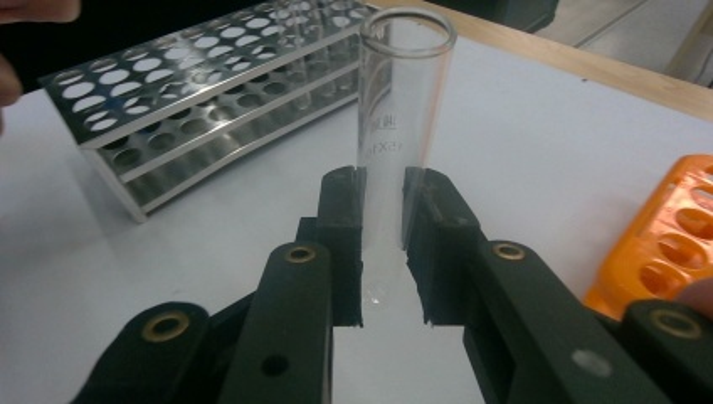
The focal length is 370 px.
Point [71, 281] is at a depth of twenty-three centimetres.
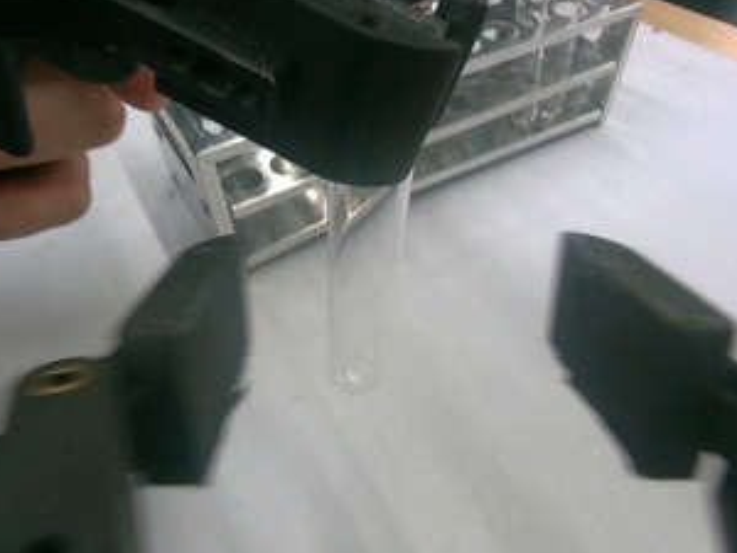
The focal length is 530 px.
Point [546, 247] is at a depth of twenty-six centimetres.
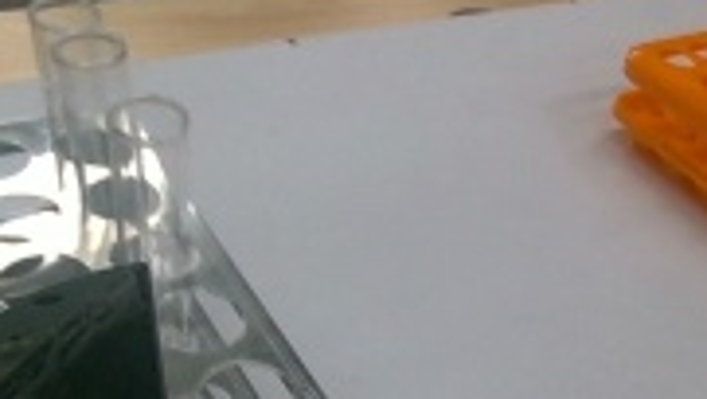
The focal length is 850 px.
Point [212, 330] is at a depth of eighteen centimetres.
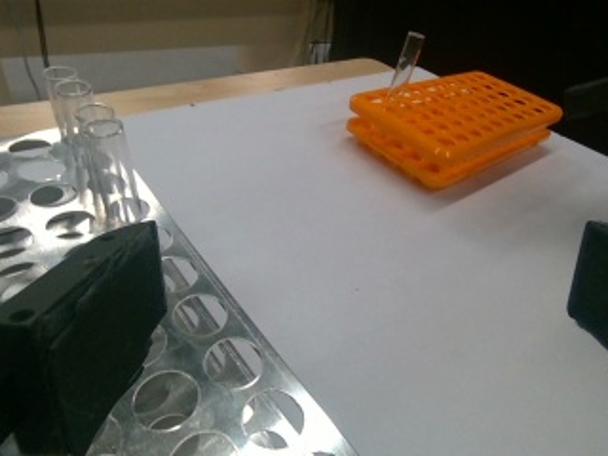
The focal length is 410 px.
Point [59, 238] is at a depth of seventeen centimetres.
